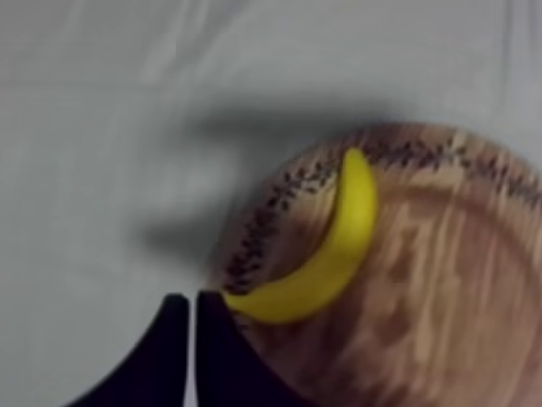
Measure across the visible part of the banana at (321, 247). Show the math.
Actual size ≈ 12.7 cm
Opposite edges: (258, 321), (376, 184)
Apparent size = √((376 − 258)² + (321 − 184)²) = 181 px
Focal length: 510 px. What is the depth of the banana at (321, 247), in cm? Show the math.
Distance = focal length × actual size ÷ apparent size = 510 × 12.7 ÷ 181 = 35.8 cm
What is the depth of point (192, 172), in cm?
40.8
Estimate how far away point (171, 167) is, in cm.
41.4
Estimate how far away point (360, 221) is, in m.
0.330
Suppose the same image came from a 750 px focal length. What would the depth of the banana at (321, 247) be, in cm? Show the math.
Distance = focal length × actual size ÷ apparent size = 750 × 12.7 ÷ 181 = 52.6 cm
